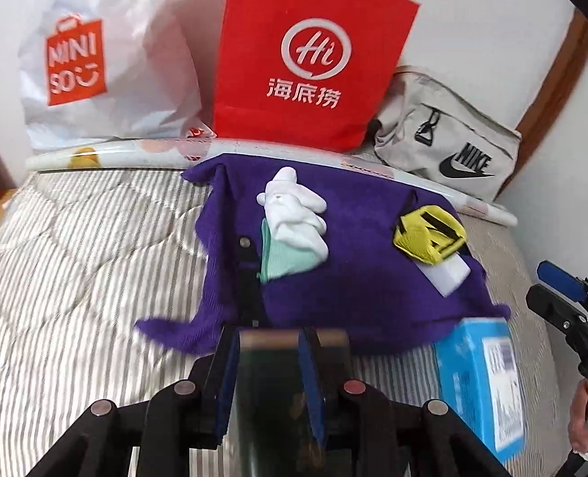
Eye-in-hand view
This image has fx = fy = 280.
How far does the camera sit from the spot at pixel (351, 73)? In centimeters, please. 31.3
Estimate the distance from the camera to the spot at pixel (351, 266). In centimeters, please. 29.1
Report the depth value at the spot at pixel (190, 106). In centimeters, please. 31.9
which is nearer, the spot at pixel (83, 62) or the spot at pixel (418, 67) spot at pixel (83, 62)
Estimate the camera's range to the spot at pixel (48, 200). In centimeters, please. 23.7
the depth at the spot at pixel (414, 304)? In centimeters, please. 28.5
